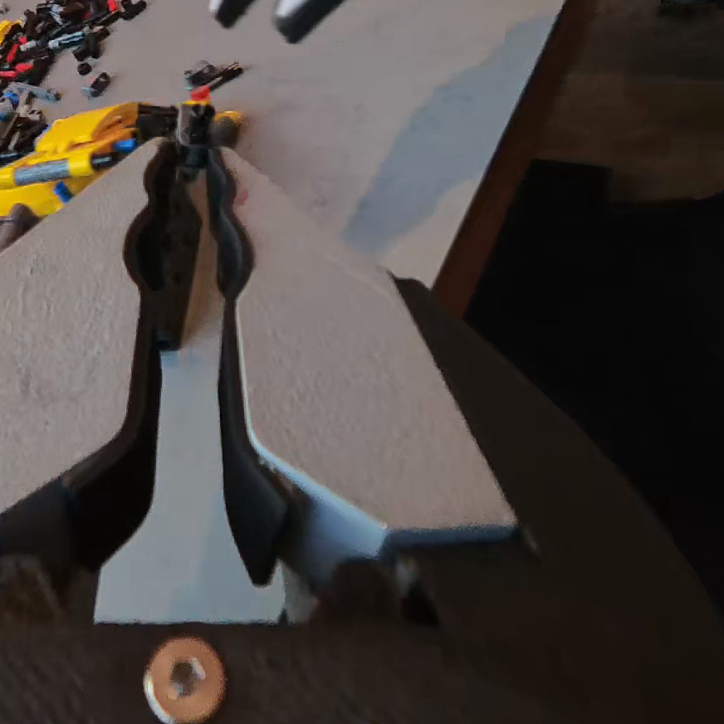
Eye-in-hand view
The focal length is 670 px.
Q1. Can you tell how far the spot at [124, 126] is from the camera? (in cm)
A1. About 22.3 cm.

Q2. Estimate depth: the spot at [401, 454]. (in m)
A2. About 0.078 m.

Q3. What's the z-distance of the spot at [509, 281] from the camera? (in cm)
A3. About 34.9 cm.

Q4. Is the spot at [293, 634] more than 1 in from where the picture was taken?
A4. Yes.

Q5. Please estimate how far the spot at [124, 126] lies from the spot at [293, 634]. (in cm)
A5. About 21.2 cm.

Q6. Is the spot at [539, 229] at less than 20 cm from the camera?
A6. No.

